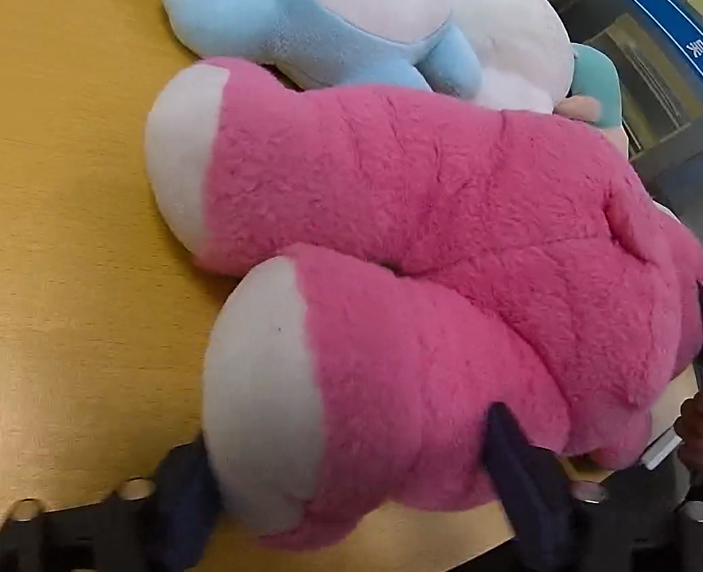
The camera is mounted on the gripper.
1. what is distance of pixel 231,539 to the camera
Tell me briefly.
Depth: 10.6 centimeters.
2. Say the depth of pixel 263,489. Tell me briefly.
Maybe 8.7 centimeters.
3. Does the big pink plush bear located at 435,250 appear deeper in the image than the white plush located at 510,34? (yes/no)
no
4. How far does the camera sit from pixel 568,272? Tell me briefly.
About 11.9 centimeters from the camera.
